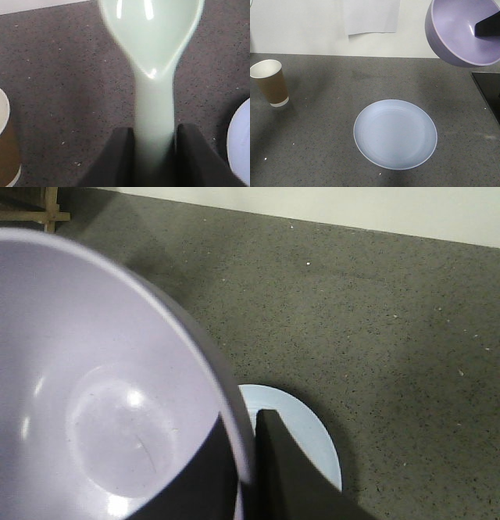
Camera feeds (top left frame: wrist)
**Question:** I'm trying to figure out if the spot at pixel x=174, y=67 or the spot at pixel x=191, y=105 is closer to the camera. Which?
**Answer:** spot at pixel x=174, y=67

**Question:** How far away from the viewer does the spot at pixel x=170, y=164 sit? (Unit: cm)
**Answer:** 11.1

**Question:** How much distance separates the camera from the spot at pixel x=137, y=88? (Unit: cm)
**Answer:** 11.5

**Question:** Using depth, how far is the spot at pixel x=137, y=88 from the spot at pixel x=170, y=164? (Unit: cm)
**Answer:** 2.6

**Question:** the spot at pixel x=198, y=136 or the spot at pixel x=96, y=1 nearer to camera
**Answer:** spot at pixel x=198, y=136

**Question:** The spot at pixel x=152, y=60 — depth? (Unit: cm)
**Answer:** 11.5

